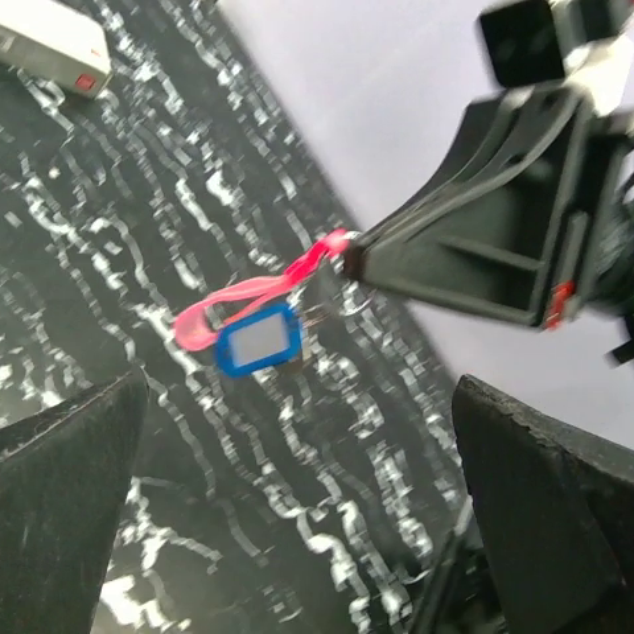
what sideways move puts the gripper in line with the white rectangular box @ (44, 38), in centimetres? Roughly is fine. It comes to 19 cm left.
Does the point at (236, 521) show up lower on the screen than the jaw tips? Yes.
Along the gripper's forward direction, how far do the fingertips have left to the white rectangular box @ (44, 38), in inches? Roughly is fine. About 13 in.
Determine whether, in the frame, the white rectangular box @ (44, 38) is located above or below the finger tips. In the frame, the white rectangular box @ (44, 38) is above the finger tips.
